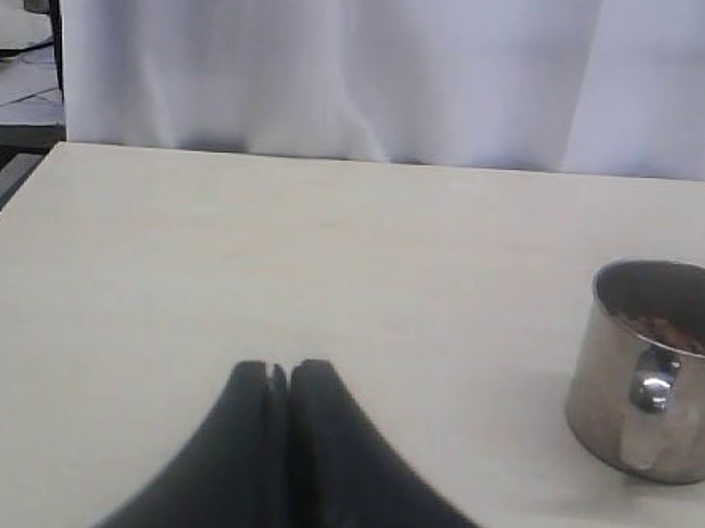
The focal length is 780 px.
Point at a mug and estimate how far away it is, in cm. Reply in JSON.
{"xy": [648, 379], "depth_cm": 33.2}
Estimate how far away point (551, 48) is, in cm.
63.8
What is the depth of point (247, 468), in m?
0.084
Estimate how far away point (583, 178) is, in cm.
67.8
